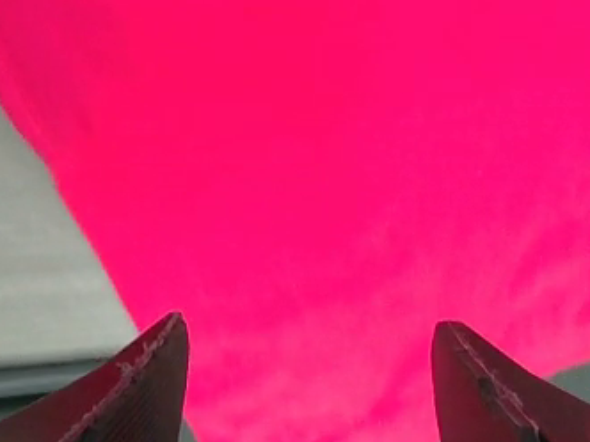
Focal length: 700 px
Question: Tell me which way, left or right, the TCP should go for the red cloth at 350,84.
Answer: right

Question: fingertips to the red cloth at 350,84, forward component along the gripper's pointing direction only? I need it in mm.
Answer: Approximately 98 millimetres.

